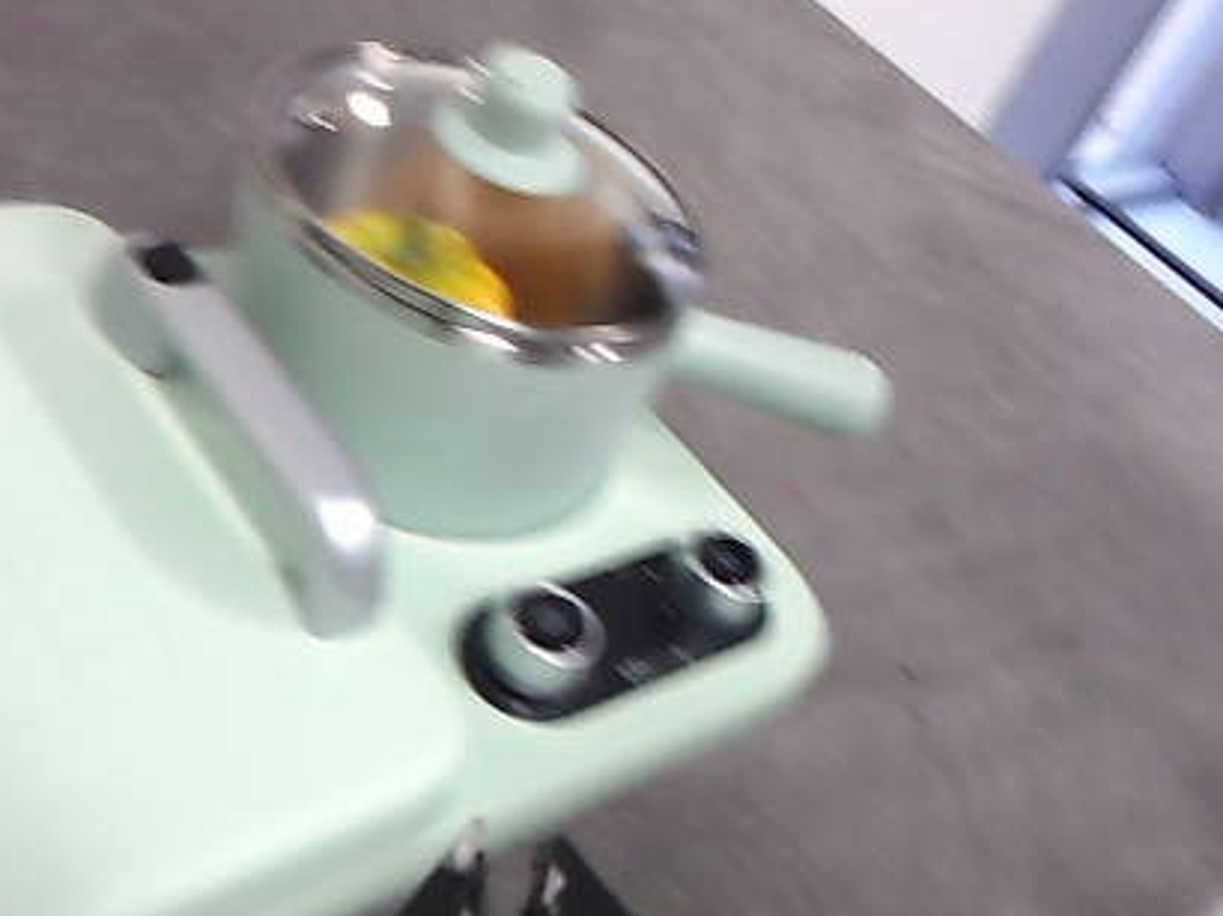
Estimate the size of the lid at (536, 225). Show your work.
True size ≈ 15.2 cm
Endpoints: (302, 74), (676, 315)
Size in pixels = sqrt((676 - 302)^2 + (315 - 74)^2) = 445 px
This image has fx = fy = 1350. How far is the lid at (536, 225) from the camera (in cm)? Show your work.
Distance = focal length * true size / size in pixels = 1350 * 15.2 / 445 = 46.1 cm
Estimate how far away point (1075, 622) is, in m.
0.646
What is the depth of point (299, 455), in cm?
36.5
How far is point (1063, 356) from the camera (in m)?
0.829
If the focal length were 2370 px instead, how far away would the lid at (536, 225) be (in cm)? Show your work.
Distance = focal length * true size / size in pixels = 2370 * 15.2 / 445 = 81.0 cm
